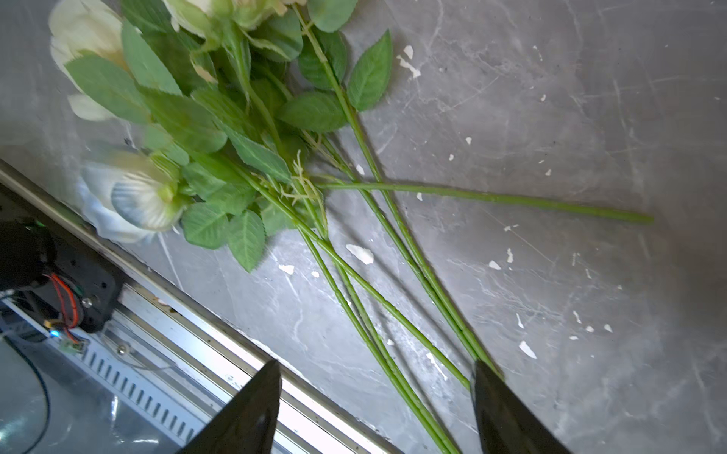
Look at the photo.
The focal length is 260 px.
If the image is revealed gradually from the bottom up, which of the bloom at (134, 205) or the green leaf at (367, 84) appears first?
the bloom

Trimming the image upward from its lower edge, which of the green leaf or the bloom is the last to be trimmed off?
the green leaf

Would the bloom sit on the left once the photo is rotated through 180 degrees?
no

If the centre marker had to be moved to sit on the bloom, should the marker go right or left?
left

